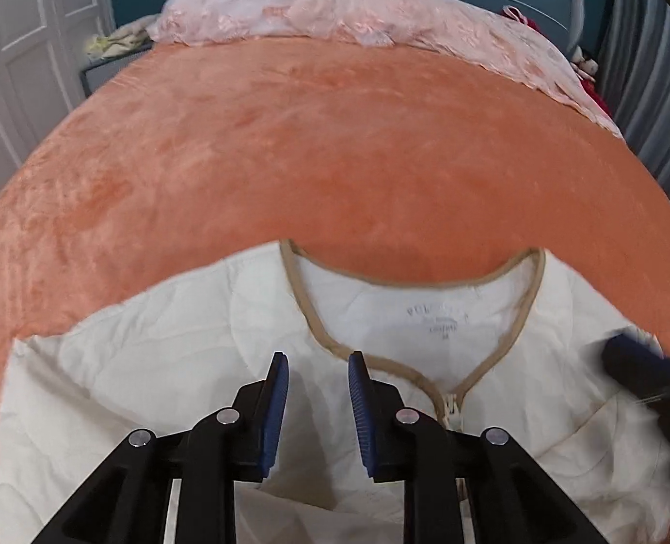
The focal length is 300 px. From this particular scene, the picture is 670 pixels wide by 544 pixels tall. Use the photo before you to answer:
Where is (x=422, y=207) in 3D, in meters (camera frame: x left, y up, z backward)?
(-0.070, 0.052, -0.229)

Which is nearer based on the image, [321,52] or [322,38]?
[321,52]

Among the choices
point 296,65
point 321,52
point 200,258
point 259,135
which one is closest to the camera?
point 200,258

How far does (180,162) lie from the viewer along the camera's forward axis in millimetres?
242

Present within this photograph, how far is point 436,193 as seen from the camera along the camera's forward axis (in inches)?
9.51

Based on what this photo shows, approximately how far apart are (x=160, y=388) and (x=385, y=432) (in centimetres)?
10.7

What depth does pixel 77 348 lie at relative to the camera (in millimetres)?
119

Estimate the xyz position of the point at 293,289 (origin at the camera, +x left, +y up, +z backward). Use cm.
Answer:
(2.1, -0.9, -15.0)

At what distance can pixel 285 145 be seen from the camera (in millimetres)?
264

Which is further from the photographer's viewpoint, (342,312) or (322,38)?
(322,38)

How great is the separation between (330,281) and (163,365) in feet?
0.326

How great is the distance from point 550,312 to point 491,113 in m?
0.388

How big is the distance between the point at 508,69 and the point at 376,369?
39.03 inches

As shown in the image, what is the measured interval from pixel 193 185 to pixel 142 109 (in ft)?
0.799

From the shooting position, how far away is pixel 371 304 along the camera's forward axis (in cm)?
15.8

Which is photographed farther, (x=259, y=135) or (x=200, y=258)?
(x=259, y=135)

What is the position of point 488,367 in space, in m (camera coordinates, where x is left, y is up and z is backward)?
(-0.083, -0.050, -0.140)

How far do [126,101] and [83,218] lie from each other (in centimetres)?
30.0

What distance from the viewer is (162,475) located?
0.054 m

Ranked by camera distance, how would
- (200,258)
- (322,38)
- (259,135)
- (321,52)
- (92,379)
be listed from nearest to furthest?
(92,379), (200,258), (259,135), (321,52), (322,38)

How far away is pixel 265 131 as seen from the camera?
0.280 metres

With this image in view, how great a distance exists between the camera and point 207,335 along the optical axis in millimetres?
135

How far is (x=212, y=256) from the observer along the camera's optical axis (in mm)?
185
